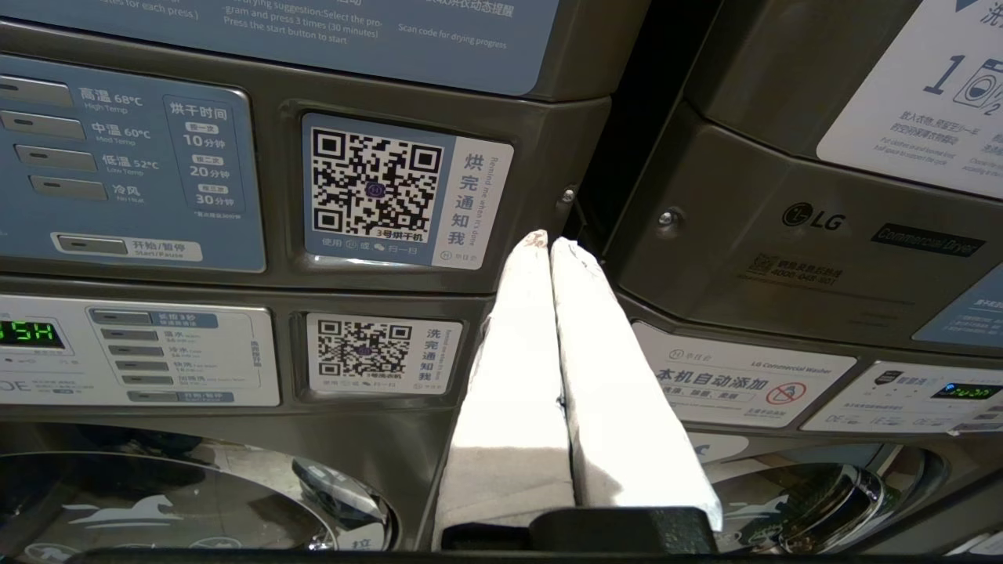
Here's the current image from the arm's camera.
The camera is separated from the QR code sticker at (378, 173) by 0.25 m.
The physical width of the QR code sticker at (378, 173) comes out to 0.06 m.
